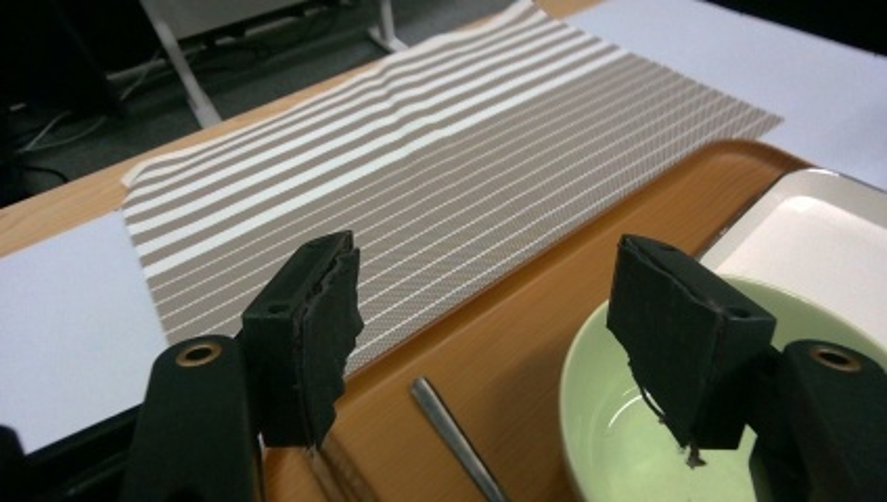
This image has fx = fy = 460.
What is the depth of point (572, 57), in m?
0.44
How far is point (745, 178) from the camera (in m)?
0.31
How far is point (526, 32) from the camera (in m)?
0.48
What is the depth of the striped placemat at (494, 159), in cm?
36.1
